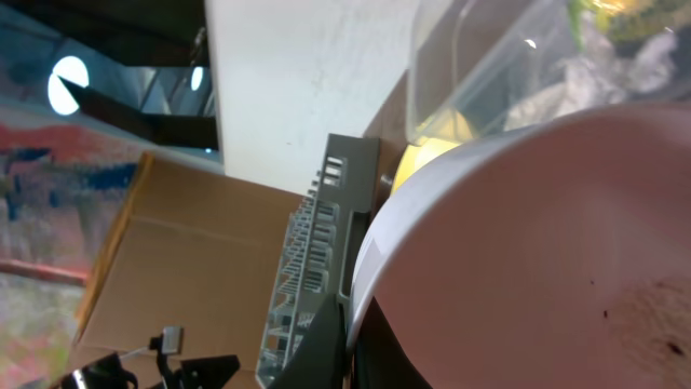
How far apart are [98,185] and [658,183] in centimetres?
139.3

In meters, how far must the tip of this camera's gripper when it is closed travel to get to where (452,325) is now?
0.041

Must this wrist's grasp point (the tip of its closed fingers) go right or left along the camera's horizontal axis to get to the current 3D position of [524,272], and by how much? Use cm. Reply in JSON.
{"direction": "right", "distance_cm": 5.7}

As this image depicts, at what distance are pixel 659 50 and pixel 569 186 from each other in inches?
5.00

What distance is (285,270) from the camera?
99.5 cm

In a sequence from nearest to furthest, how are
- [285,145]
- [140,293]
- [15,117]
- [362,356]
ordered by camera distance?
1. [362,356]
2. [285,145]
3. [140,293]
4. [15,117]

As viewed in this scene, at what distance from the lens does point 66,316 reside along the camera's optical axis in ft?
3.333

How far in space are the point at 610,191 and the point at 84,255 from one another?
1329 mm

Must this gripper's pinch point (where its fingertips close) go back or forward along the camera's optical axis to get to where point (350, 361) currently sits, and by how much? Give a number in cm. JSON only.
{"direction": "back", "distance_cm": 2.5}

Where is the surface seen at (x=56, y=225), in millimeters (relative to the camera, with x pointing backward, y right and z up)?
(-1089, -897, -101)

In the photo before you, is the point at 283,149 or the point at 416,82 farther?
the point at 283,149

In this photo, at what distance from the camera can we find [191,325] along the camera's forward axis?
1062mm

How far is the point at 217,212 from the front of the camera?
3.899 feet

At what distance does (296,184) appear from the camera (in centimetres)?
121.4

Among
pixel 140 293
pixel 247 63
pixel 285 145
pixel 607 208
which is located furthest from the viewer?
pixel 140 293

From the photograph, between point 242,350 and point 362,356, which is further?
point 242,350

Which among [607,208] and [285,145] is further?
[285,145]

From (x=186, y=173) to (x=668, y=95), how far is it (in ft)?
4.167

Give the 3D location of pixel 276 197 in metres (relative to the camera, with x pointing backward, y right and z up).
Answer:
(-1.251, -0.233, -0.015)

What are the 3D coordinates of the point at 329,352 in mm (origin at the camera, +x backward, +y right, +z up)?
(-63, -2, -29)

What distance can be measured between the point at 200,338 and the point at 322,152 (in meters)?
0.674

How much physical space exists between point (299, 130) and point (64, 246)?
2.759ft

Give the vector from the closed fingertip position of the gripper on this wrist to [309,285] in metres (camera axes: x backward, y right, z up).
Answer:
(-0.459, -0.052, -0.112)

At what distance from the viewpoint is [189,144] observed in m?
1.220

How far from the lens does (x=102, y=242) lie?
1.101m

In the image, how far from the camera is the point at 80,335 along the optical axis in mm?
1005

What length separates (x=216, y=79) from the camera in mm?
773
